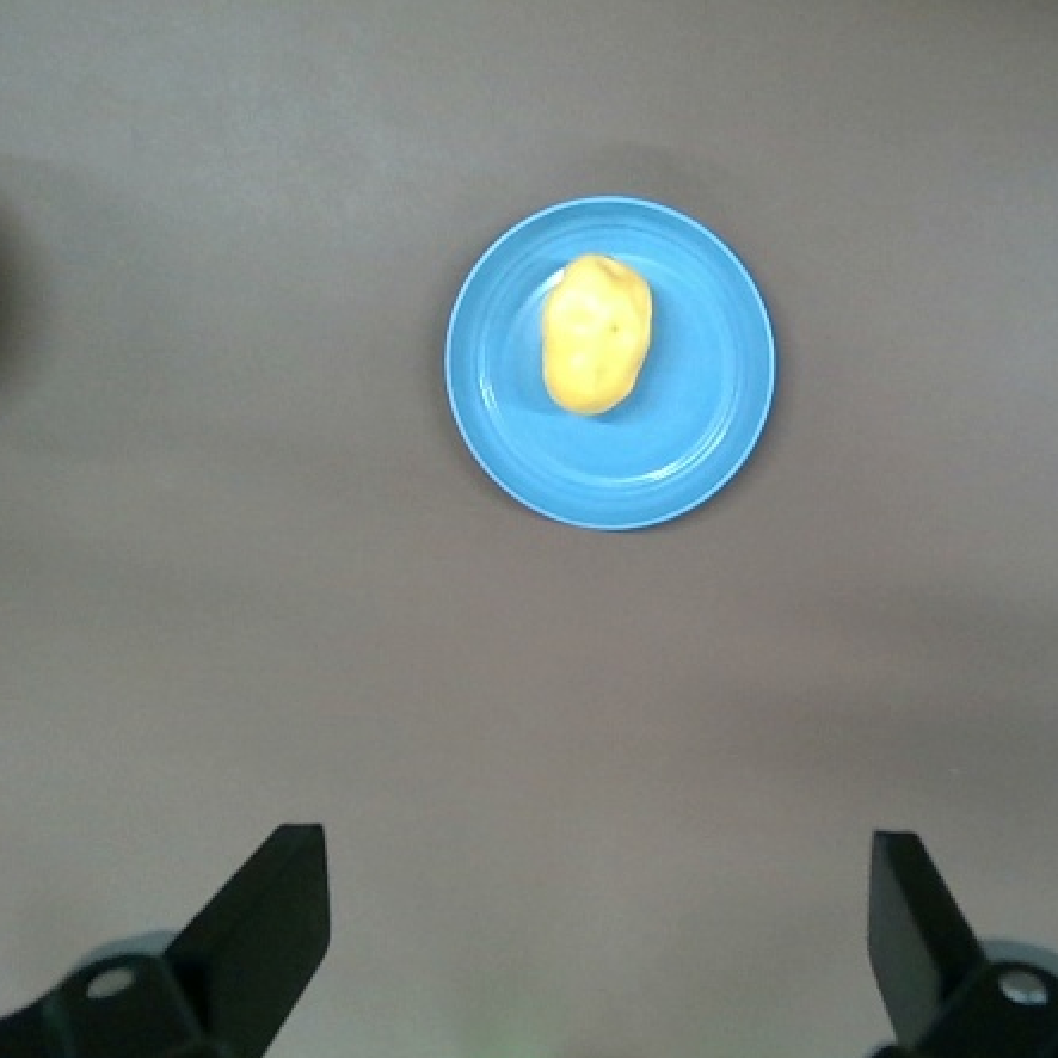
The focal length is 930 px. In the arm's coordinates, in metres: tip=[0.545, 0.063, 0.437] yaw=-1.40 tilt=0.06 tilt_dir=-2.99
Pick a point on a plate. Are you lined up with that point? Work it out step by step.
Plate: pixel (626, 469)
Where the gripper would land: (644, 490)
Offset right in the image ~ -0.012 m
Offset up in the image ~ 0.013 m
Image right, in the arm's axes = (cos(yaw), sin(yaw)) = (cos(-1.40), sin(-1.40)) = (0.170, -0.985)
Image up, in the arm's axes = (-sin(yaw), cos(yaw)) = (0.985, 0.170)
Move = offset right * image right + offset up * image up = -0.012 * (0.170, -0.985) + 0.013 * (0.985, 0.170) = (0.011, 0.014) m
Goal = tip + move = (0.545, 0.063) + (0.011, 0.014) = (0.556, 0.077) m
Distance to move = sqrt(0.011**2 + 0.014**2) = 0.018 m
Lined up (within 0.02 m)? 0.018 < 0.02, so yes
